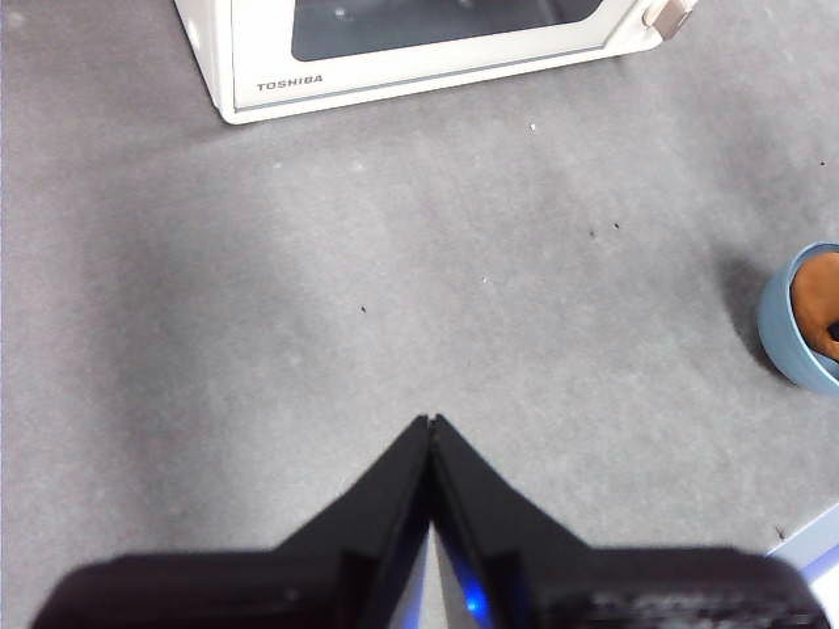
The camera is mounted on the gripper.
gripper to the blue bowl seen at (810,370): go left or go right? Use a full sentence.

The blue bowl seen at (810,370) lies to the gripper's right.

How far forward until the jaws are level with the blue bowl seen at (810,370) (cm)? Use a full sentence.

For the fingertips to be even with the blue bowl seen at (810,370), the arm must advance 27.4 centimeters.

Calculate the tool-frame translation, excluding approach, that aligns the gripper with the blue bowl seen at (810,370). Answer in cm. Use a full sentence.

The in-plane displacement from the gripper axis to the blue bowl seen at (810,370) amounts to 26.6 centimeters to the right and 11.2 centimeters down.

